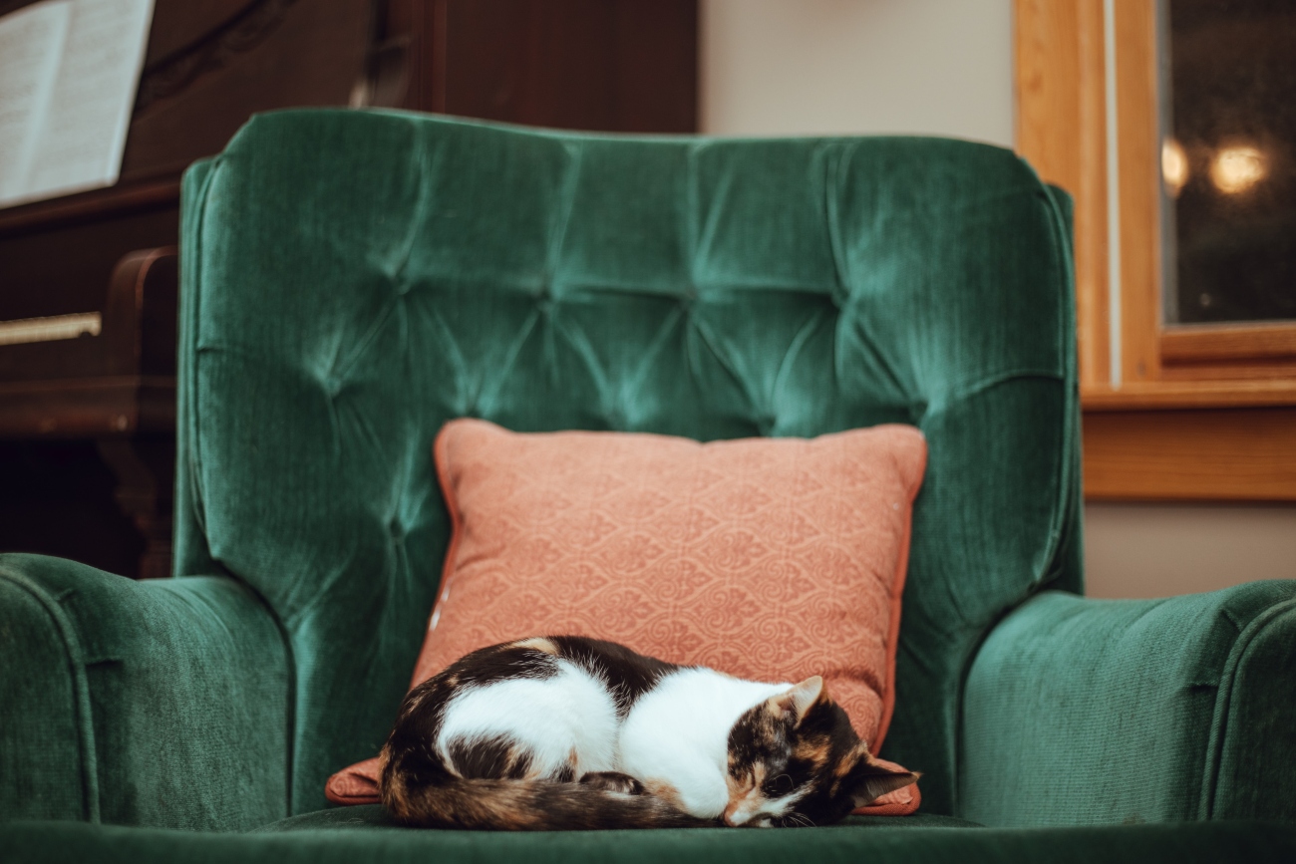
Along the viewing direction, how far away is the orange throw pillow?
about 947 millimetres

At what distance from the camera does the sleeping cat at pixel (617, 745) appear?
about 863 millimetres

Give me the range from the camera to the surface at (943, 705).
about 1036 millimetres

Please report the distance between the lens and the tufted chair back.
about 1202 millimetres

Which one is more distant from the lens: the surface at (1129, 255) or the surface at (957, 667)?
the surface at (1129, 255)

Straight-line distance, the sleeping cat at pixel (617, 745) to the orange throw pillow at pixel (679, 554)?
about 160 millimetres

